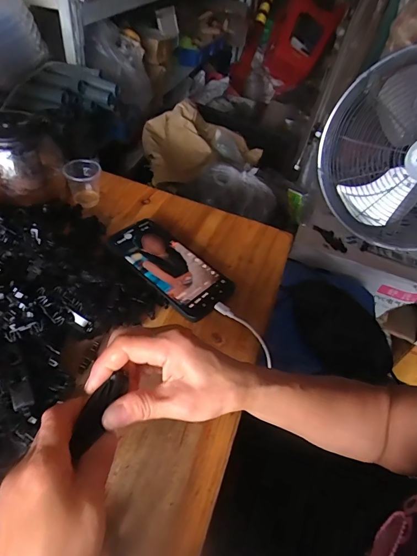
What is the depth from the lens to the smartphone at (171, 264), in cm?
44.3
